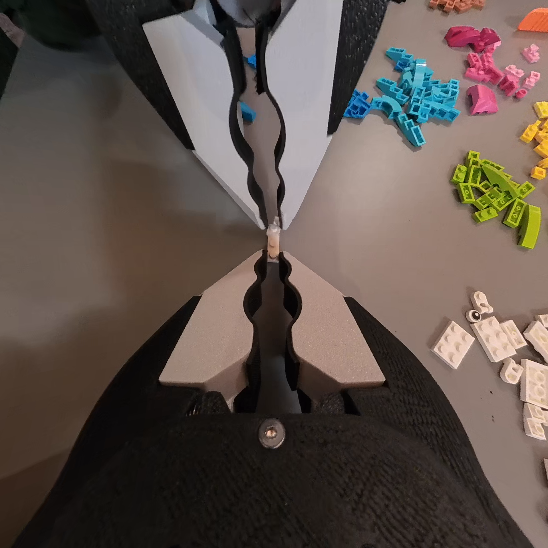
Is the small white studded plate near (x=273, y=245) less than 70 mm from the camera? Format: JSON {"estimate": false}
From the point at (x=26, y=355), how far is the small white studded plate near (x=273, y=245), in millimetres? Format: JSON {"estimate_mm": 157}
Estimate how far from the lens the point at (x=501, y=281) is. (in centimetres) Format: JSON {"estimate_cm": 15.9}
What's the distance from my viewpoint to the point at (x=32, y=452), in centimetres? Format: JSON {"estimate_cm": 11.9}
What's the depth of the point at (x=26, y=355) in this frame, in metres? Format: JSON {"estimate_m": 0.132}
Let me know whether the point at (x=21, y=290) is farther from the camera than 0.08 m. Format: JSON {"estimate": true}
